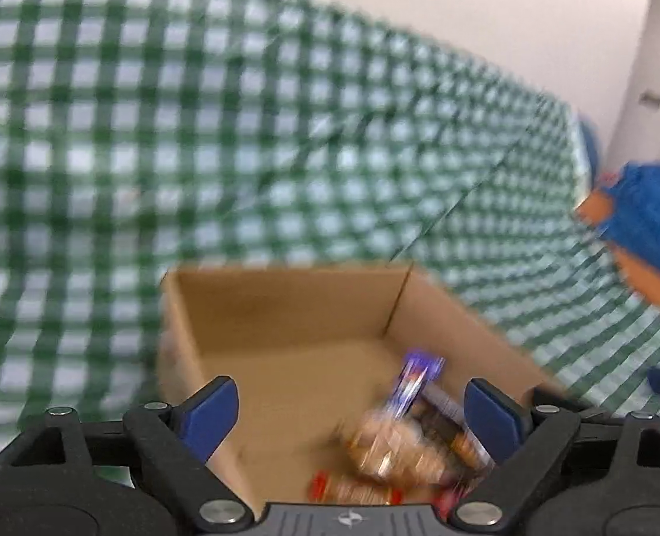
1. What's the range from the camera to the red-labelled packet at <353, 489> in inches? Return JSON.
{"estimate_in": 12.1}
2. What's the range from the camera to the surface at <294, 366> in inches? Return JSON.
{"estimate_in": 17.6}
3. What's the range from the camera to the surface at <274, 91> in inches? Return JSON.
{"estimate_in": 24.5}
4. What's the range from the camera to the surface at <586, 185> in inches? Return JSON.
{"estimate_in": 47.3}
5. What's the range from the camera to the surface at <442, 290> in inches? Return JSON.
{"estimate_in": 18.1}
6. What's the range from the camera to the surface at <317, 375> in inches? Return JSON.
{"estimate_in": 17.4}
